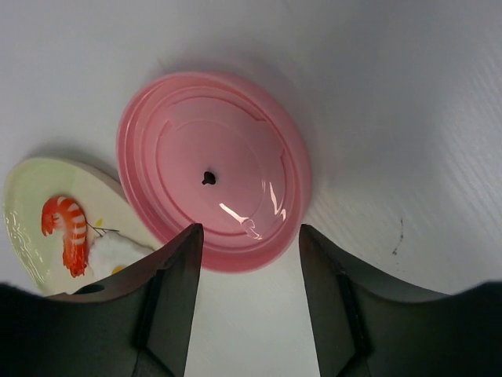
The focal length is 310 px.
<question>Along the gripper's axis, how far is the shrimp located at [63, 215] ahead of the jaws?
[a] 609 mm
[b] 287 mm
[c] 136 mm
[d] 64 mm</question>
<answer>d</answer>
<question>Relative to my fingertips, how far to the side is the cream plate located at [37, 180]?
[a] left: 182 mm
[b] right: 182 mm</question>
<answer>a</answer>
<question>What distance lies between the fried egg located at [112, 251] and the tips of the gripper?
[a] 155 mm
[b] 566 mm
[c] 296 mm</question>
<answer>a</answer>
<question>teleop check: sideways distance from claw to the shrimp located at [63, 215]?
[a] left: 153 mm
[b] right: 153 mm</question>
<answer>a</answer>
<question>How far would my fingertips travel in a straight line to get to the pink lid located at [212, 153]?
[a] 112 mm
[b] 18 mm
[c] 33 mm
[d] 60 mm</question>
<answer>d</answer>
<question>Distance the end effector must still advance to draw even with the cream plate located at [37, 180]?
[a] 179 mm
[b] 25 mm
[c] 48 mm
[d] 93 mm</question>
<answer>d</answer>
